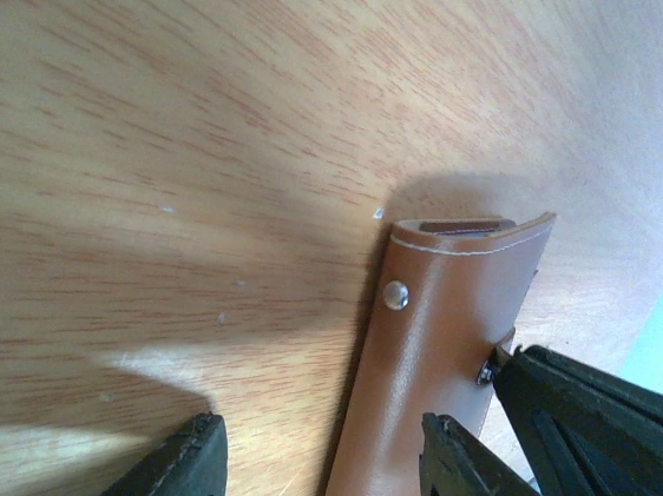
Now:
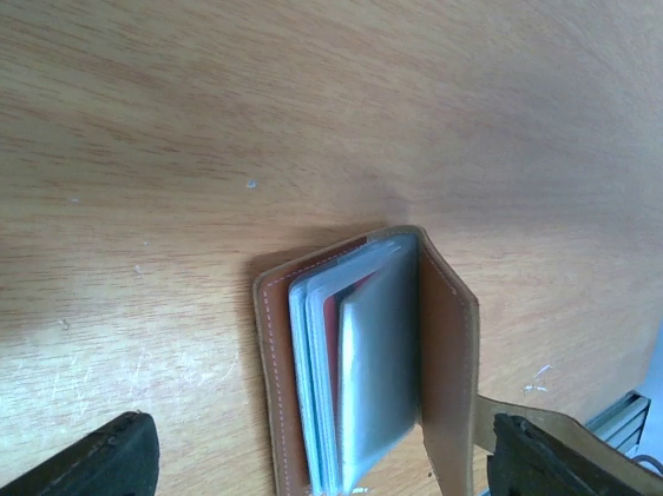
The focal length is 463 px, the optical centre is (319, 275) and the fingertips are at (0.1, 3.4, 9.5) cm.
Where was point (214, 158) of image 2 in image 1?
[350, 176]
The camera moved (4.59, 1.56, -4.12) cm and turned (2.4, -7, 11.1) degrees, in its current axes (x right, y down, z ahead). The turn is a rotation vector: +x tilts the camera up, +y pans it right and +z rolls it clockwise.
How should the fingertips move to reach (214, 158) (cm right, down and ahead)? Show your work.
In image 1: (350, 176)
Lens distortion: small
Without the rotation = (350, 176) rotated by (-2.4, 7, -11.1) degrees = (389, 185)
Disparity in x = 389 - 214 = 175 px
Pixels from centre = 389 - 319 = 70 px
Depth = (focal length * move right - pixels from centre * move ahead) / disparity = (463 * 4.59 - 70 * (-4.12)) / 175 = (2125.17 - (-288.4)) / 175 = 2413.57 / 175 = 13.8 cm
Right of the camera = (x - centre x) * depth / focal length = (214 - 319) * 13.8 / 463 = -3.1 cm
Down from the camera = (y - centre y) * depth / focal length = (158 - 275) * 13.8 / 463 = -3.5 cm
From the fingertips = (right, down, depth) - fingertips = (-3.1, -3.5, 13.8) - (0.1, 3.4, 9.5) = (-3.2, -6.9, 4.3) cm
Between the fingers? no
